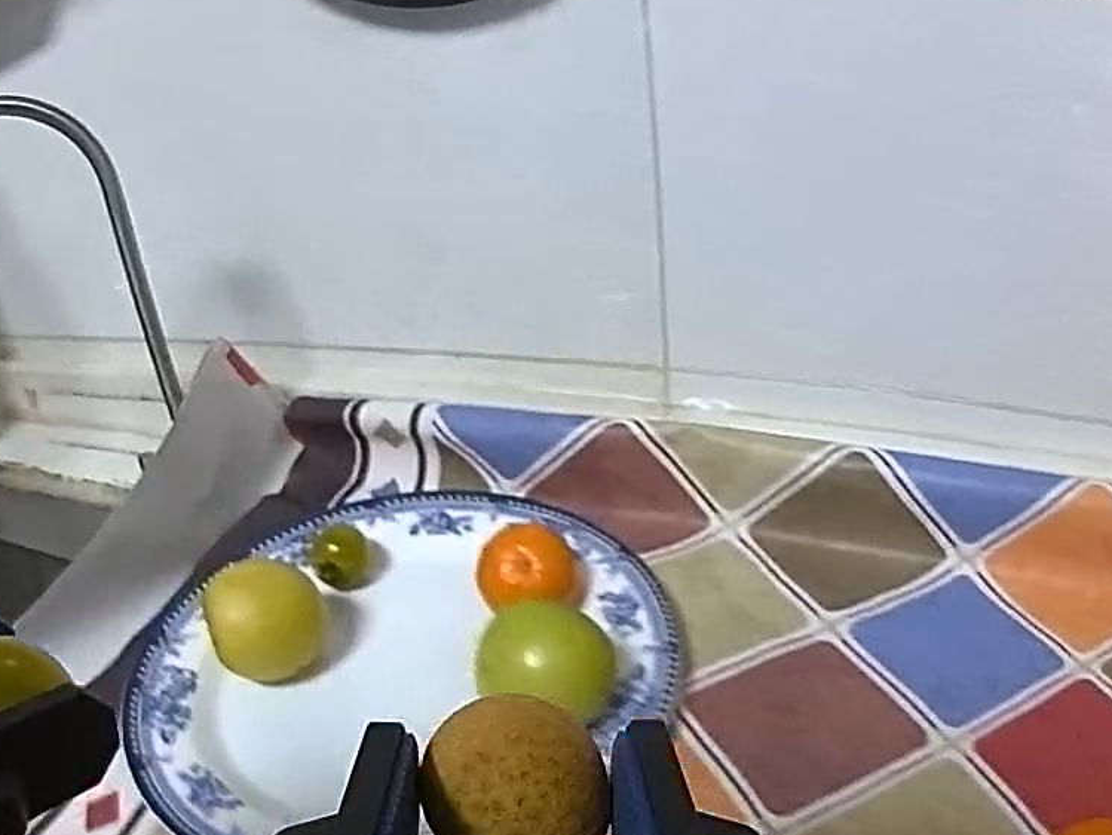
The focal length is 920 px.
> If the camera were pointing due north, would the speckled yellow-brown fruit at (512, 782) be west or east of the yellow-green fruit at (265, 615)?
east
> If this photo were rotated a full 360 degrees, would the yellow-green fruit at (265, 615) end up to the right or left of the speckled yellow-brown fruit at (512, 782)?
left
